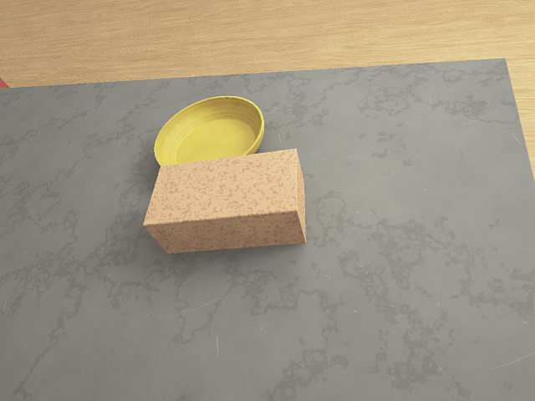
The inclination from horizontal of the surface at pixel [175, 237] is 90°.
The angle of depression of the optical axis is 51°.
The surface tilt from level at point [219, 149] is 0°.
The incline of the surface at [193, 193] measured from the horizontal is 0°.
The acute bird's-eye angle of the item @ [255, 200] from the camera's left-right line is 2°.
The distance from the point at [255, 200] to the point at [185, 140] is 0.20 m.
